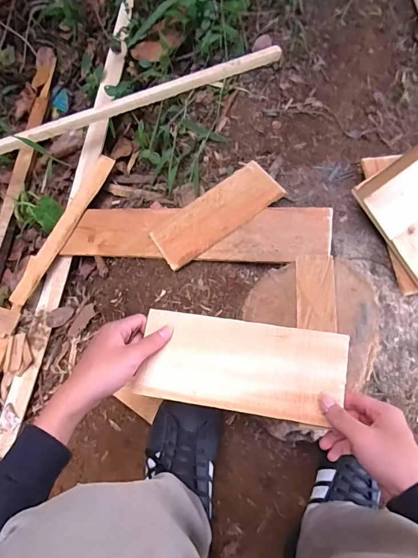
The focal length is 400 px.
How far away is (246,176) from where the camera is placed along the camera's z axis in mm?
741

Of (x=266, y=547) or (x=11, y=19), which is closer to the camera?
(x=266, y=547)

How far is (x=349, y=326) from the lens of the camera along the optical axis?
0.50m

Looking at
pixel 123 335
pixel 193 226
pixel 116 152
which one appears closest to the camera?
pixel 123 335

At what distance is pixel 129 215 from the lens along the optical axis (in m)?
0.80

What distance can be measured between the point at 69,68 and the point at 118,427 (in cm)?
97.9

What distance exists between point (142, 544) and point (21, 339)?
72.0 cm

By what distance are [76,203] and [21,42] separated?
2.192ft

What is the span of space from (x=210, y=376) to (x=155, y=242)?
1.129ft

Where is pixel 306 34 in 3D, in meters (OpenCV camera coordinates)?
(0.195, -0.489, 0.794)

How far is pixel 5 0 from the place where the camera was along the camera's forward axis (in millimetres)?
1167

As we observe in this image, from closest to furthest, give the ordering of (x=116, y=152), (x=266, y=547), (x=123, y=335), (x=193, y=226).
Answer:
1. (x=123, y=335)
2. (x=266, y=547)
3. (x=193, y=226)
4. (x=116, y=152)

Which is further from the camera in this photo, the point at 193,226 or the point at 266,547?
the point at 193,226

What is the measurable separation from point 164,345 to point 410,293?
432 mm

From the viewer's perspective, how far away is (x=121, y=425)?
64.6 centimetres

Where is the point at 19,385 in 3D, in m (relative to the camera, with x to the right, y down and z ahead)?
(-0.369, 0.208, 0.774)

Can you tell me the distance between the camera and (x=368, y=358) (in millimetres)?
491

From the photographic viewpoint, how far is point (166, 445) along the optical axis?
55.6cm

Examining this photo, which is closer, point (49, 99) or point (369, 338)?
point (369, 338)

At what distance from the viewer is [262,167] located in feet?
2.44

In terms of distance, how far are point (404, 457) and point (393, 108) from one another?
0.65 meters

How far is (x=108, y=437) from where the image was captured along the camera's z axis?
64.0 centimetres

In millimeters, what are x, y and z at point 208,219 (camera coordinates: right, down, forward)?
(-2, -109, 726)
